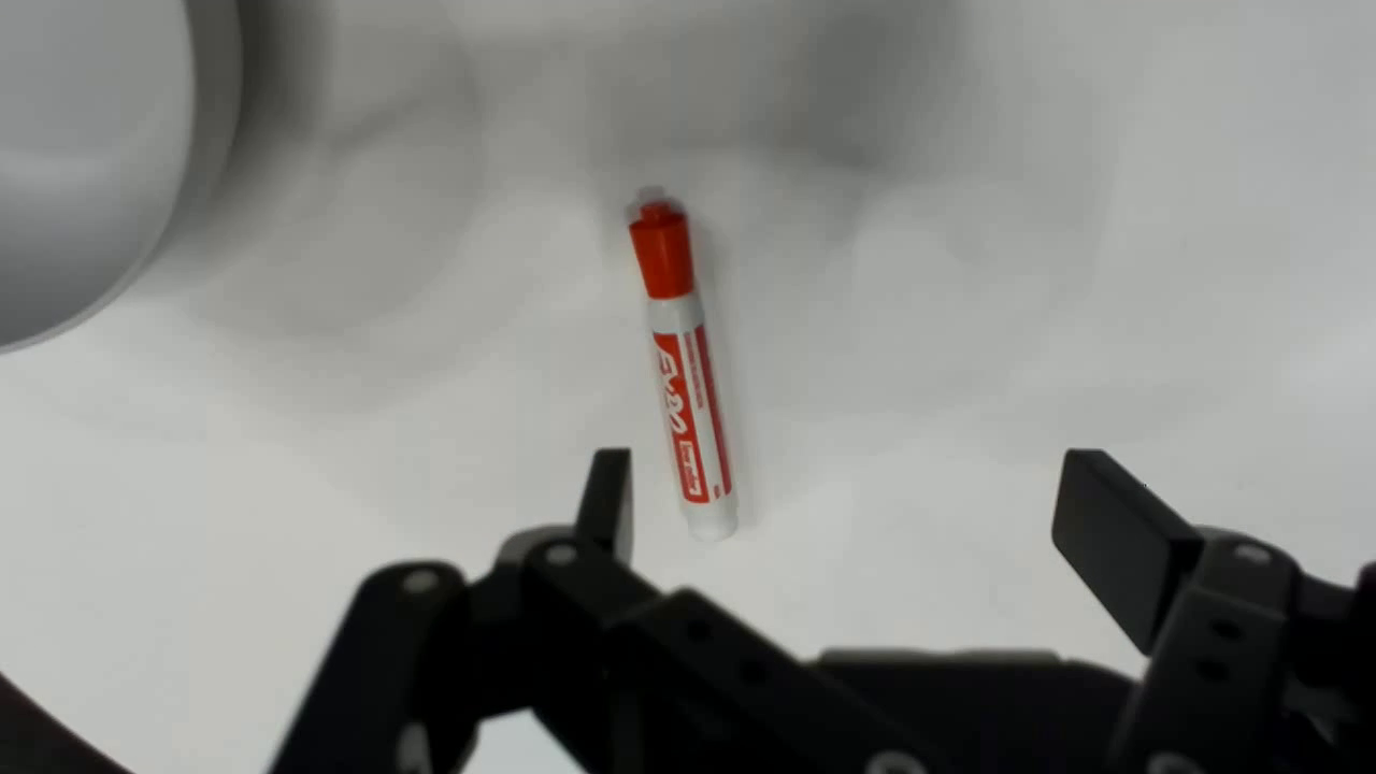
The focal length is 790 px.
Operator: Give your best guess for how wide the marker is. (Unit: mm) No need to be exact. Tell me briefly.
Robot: Roughly 18 mm.
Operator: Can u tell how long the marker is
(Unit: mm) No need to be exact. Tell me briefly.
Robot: About 125 mm.
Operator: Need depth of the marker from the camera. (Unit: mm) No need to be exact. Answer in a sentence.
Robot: That's 264 mm.
